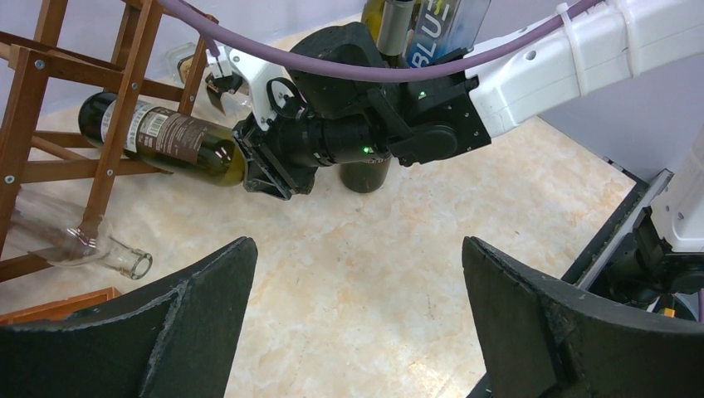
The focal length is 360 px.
- After turning this image 90 degrees to the right, is the dark wooden wine rack at <29, 109> in the bottom or top half? Format: JSON
- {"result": "top"}
- To approach the wine bottle at <169, 139>, should a gripper at the image's centre head left or right in the picture? Format: JSON
- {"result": "left"}
- Which side of the wine bottle at <169, 139> is its near side to the gripper, right or left, as the camera sees it? Format: JSON
- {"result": "right"}
